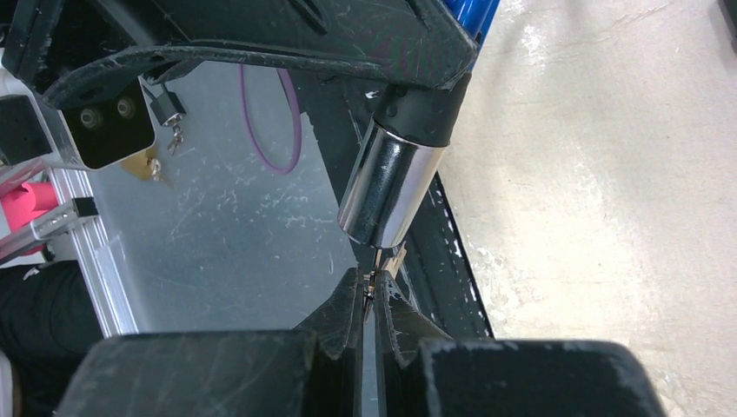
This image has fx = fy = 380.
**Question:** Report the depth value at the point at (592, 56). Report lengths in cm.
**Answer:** I'd say 31.0 centimetres.

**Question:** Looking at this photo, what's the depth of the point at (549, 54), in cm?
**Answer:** I'd say 32.1 centimetres.

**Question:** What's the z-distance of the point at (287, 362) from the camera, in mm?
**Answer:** Depth: 32 millimetres.

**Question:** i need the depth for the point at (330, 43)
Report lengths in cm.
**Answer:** 9.3 centimetres from the camera.

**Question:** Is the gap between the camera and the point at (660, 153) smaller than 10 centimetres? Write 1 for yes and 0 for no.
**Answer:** 0

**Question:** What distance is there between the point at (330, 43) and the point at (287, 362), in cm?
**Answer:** About 8.2 centimetres, straight-line.

